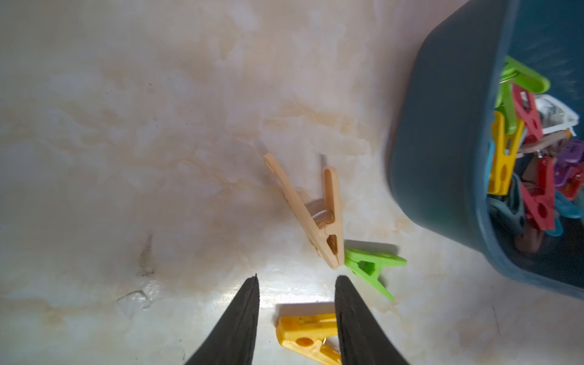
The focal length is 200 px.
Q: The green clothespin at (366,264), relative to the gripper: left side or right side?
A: Right
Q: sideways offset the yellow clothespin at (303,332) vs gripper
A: Right by 0.006 meters
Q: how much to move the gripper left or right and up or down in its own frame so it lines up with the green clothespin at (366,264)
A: Right by 0.049 meters, down by 0.023 meters
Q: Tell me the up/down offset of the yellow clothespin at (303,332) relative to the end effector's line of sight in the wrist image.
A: Down by 0.040 meters
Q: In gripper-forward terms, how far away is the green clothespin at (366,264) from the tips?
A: 0.035 meters
